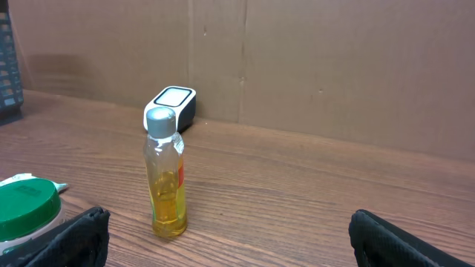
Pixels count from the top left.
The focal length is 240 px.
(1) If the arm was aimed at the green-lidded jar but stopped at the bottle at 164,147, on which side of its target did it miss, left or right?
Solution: right
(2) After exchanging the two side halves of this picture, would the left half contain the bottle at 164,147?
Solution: no
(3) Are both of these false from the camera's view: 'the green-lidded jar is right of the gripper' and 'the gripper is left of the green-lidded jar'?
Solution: yes
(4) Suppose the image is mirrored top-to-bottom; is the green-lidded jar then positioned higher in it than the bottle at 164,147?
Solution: yes
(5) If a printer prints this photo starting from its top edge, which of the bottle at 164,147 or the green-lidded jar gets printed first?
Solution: the bottle
